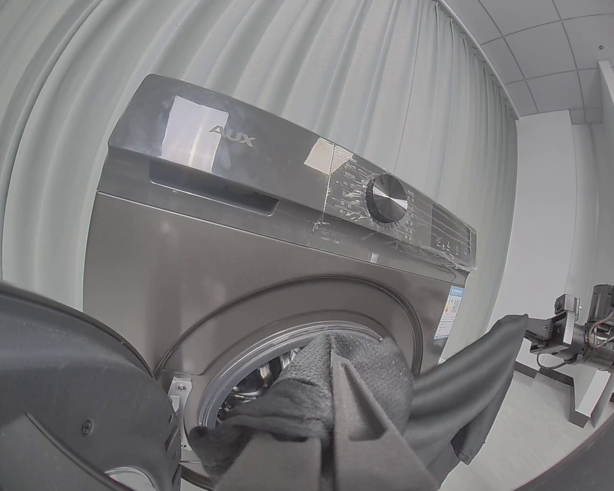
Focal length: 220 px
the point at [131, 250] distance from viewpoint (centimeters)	16.5
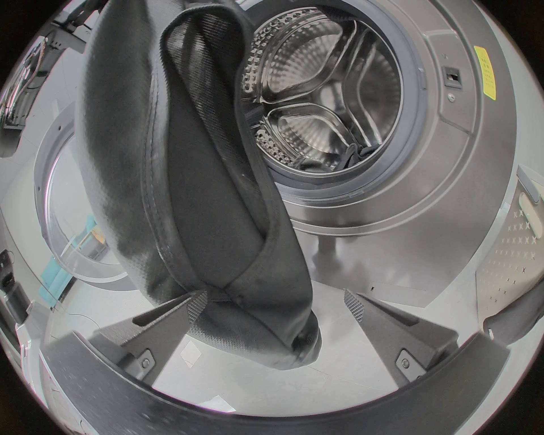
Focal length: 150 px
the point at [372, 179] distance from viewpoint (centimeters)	16.4
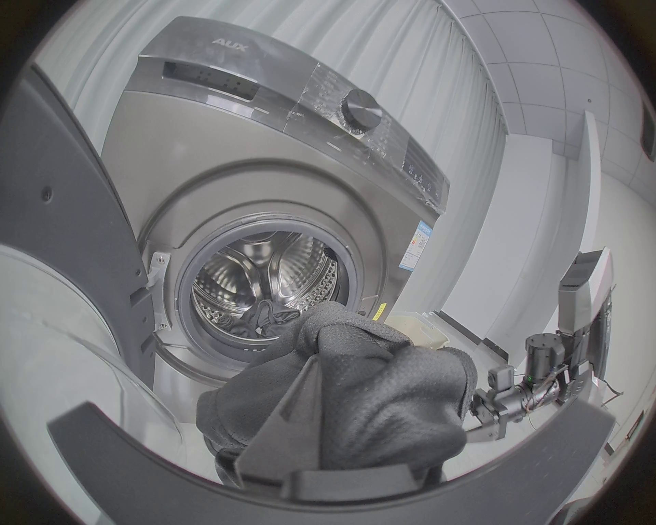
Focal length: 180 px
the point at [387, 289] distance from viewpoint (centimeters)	39.0
